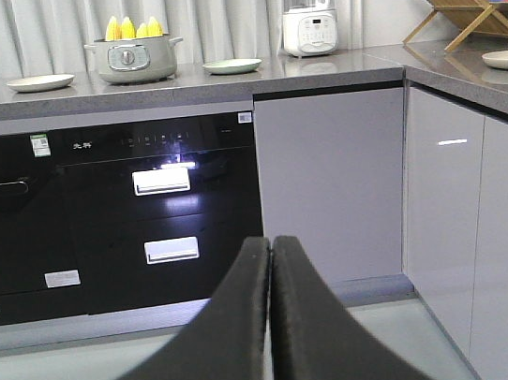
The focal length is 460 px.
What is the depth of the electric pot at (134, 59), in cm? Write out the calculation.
Actual size: about 23.5 cm
Edges: (97, 62), (174, 56)
Size in the image = sqrt((174 - 97)^2 + (62 - 56)^2) = 77 px
Depth = focal length * actual size / size in the image = 460 * 23.5 / 77 = 140.4 cm
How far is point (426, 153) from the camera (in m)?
1.322
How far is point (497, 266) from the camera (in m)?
1.018
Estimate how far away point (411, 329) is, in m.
1.513
